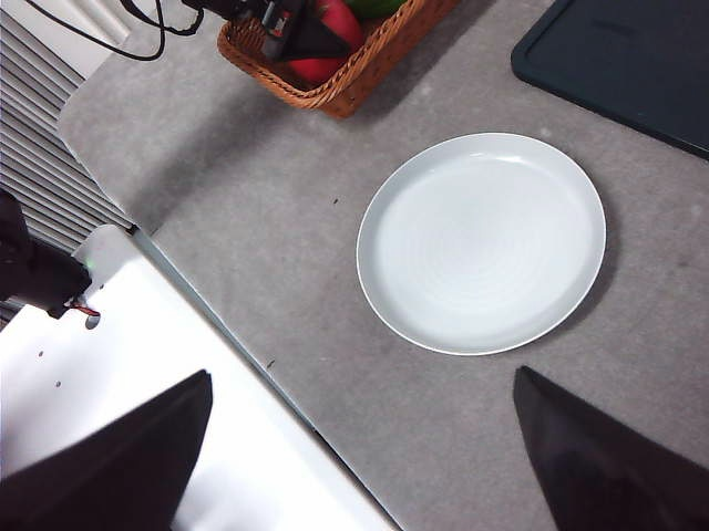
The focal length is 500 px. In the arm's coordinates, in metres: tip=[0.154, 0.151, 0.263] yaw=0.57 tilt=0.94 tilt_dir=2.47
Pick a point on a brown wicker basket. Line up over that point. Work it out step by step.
Brown wicker basket: at (392, 35)
Where the gripper would land: (514, 480)
Gap right in the image ~ -0.045 m
Gap up in the image ~ 0.351 m
Image right, in the arm's axes = (cos(yaw), sin(yaw)) = (cos(0.57), sin(0.57)) = (0.842, 0.540)
Image up, in the arm's axes = (-sin(yaw), cos(yaw)) = (-0.540, 0.842)
Move = gap right * image right + gap up * image up = -0.045 * (0.842, 0.540) + 0.351 * (-0.540, 0.842) = (-0.227, 0.271) m
New position = tip + move = (0.154, 0.151) + (-0.227, 0.271) = (-0.073, 0.422) m
Distance to move = sqrt((-0.227)**2 + 0.271**2) = 0.354 m
Lined up to begin with (within 0.02 m)? 0.354 >= 0.02, so no
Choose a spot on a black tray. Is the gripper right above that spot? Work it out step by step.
Black tray: at (628, 60)
Where the gripper would land: (514, 480)
Gap right in the image ~ 0.132 m
Gap up in the image ~ 0.305 m
Image right, in the arm's axes = (cos(yaw), sin(yaw)) = (cos(0.57), sin(0.57)) = (0.842, 0.540)
Image up, in the arm's axes = (-sin(yaw), cos(yaw)) = (-0.540, 0.842)
Move = gap right * image right + gap up * image up = 0.132 * (0.842, 0.540) + 0.305 * (-0.540, 0.842) = (-0.054, 0.328) m
New position = tip + move = (0.154, 0.151) + (-0.054, 0.328) = (0.100, 0.479) m
Distance to move = sqrt((-0.054)**2 + 0.328**2) = 0.332 m
Lined up (within 0.02 m)? 0.332 >= 0.02, so no
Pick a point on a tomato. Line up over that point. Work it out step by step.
Tomato: at (316, 71)
Where the gripper would land: (514, 480)
Gap right in the image ~ -0.126 m
Gap up in the image ~ 0.353 m
Image right, in the arm's axes = (cos(yaw), sin(yaw)) = (cos(0.57), sin(0.57)) = (0.842, 0.540)
Image up, in the arm's axes = (-sin(yaw), cos(yaw)) = (-0.540, 0.842)
Move = gap right * image right + gap up * image up = -0.126 * (0.842, 0.540) + 0.353 * (-0.540, 0.842) = (-0.297, 0.229) m
New position = tip + move = (0.154, 0.151) + (-0.297, 0.229) = (-0.143, 0.380) m
Distance to move = sqrt((-0.297)**2 + 0.229**2) = 0.375 m
Lined up to begin with (within 0.02 m)? 0.375 >= 0.02, so no
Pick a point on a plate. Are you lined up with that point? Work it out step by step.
Plate: at (481, 240)
Where the gripper would land: (514, 480)
Gap right in the image ~ -0.001 m
Gap up in the image ~ 0.171 m
Image right, in the arm's axes = (cos(yaw), sin(yaw)) = (cos(0.57), sin(0.57)) = (0.842, 0.540)
Image up, in the arm's axes = (-sin(yaw), cos(yaw)) = (-0.540, 0.842)
Move = gap right * image right + gap up * image up = -0.001 * (0.842, 0.540) + 0.171 * (-0.540, 0.842) = (-0.093, 0.143) m
New position = tip + move = (0.154, 0.151) + (-0.093, 0.143) = (0.061, 0.294) m
Distance to move = sqrt((-0.093)**2 + 0.143**2) = 0.171 m
Lined up (within 0.02 m)? 0.171 >= 0.02, so no
